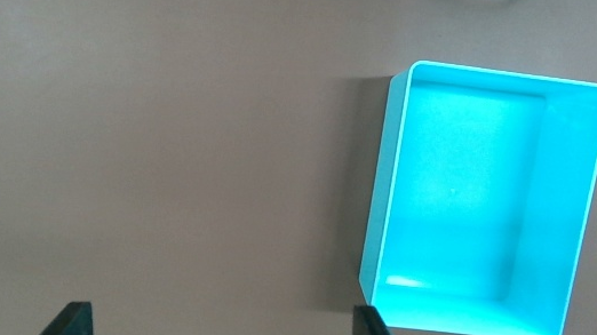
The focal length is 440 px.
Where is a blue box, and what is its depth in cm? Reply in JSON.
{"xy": [490, 152], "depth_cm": 61.3}
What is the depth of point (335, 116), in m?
0.61
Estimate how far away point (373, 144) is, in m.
0.61
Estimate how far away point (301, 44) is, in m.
0.60
